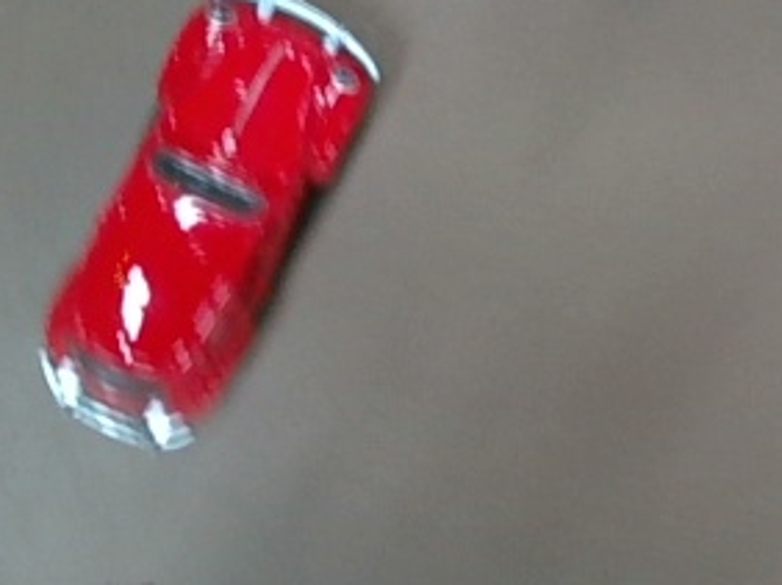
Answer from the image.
Measured end to end, the tiny glossy red car is approximately 12.1 centimeters.
The tiny glossy red car has a width of 4.0 centimeters.
The z-distance from the camera to the tiny glossy red car is 24.4 centimeters.
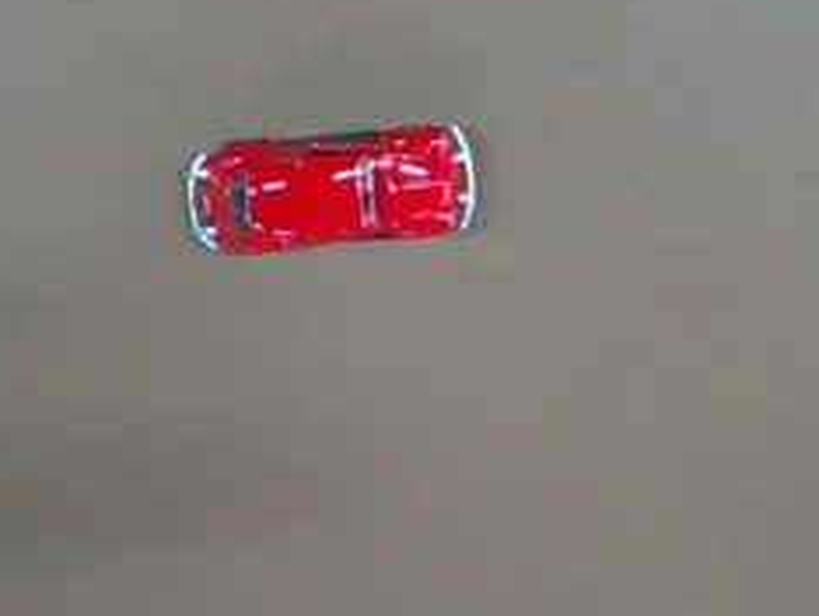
The z-distance from the camera to the tiny glossy red car is 54.4 centimeters.
